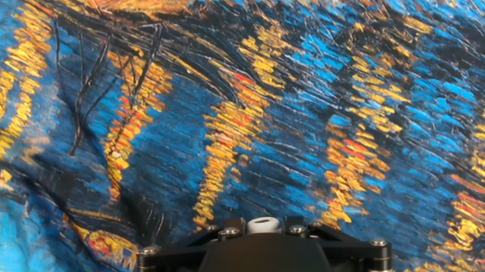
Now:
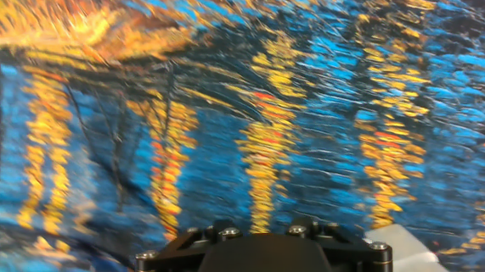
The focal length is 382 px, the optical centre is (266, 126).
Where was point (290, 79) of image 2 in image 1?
[273, 68]
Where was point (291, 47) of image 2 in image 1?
[282, 38]
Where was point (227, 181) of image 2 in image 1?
[184, 152]
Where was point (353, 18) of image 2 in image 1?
[349, 24]
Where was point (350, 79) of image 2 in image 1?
[332, 82]
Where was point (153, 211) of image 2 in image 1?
[103, 162]
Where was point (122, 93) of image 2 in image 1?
[106, 42]
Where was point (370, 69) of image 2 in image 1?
[354, 77]
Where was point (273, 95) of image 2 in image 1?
[252, 80]
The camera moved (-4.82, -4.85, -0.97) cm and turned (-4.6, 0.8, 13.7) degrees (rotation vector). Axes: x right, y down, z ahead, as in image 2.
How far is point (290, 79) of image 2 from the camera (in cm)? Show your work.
In image 1: (273, 68)
Lens distortion: small
Without the rotation = (273, 68) rotated by (4.6, -0.8, -13.7) degrees = (250, 37)
Disparity in y = 37 - 79 = -42 px
Pixels from centre = 37 - 126 = -89 px
Depth = (focal length * move down - pixels from centre * move ahead) / disparity = (382 * (-4.85) - (-89) * (-0.97)) / (-42) = (-1852.7 - 86.33) / (-42) = -1939.03 / (-42) = 46.2 cm
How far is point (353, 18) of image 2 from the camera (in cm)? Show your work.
In image 1: (349, 24)
Lens distortion: small
Without the rotation = (349, 24) rotated by (4.6, -0.8, -13.7) degrees = (315, -26)
Disparity in y = -26 - 18 = -44 px
Pixels from centre = -26 - 126 = -152 px
Depth = (focal length * move down - pixels from centre * move ahead) / disparity = (382 * (-4.85) - (-152) * (-0.97)) / (-44) = (-1852.7 - 147.44) / (-44) = -2000.14 / (-44) = 45.5 cm
